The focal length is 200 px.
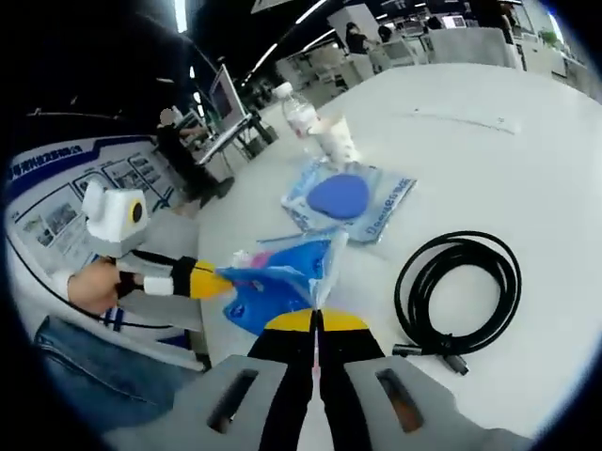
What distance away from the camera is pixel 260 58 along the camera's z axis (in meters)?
3.825

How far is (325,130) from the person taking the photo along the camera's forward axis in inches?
11.42

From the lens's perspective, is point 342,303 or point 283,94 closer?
point 342,303

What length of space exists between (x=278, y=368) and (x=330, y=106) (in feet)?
2.745

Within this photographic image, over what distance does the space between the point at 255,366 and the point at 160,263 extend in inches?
7.19

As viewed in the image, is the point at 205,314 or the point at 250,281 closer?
the point at 250,281

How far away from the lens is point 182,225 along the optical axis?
0.548 meters

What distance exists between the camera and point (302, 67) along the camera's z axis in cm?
415.2

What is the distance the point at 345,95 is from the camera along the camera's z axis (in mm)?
750

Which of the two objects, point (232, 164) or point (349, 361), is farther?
point (232, 164)

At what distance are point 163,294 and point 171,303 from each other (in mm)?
194

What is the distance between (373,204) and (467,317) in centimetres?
16.5

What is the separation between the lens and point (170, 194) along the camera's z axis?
3403 mm

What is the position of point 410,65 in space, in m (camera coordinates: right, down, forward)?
(1.373, -2.162, 1.898)

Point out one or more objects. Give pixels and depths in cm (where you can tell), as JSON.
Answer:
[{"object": "flat pack", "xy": [348, 200], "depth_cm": 25.9}, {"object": "packet", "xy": [278, 282], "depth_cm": 15.0}, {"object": "coiled black cable", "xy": [456, 282]}, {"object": "white round table", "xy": [489, 159]}]

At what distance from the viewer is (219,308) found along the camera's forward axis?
268 millimetres

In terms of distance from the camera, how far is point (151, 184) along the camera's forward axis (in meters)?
2.882

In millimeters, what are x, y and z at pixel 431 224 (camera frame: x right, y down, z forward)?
(126, 5, 185)
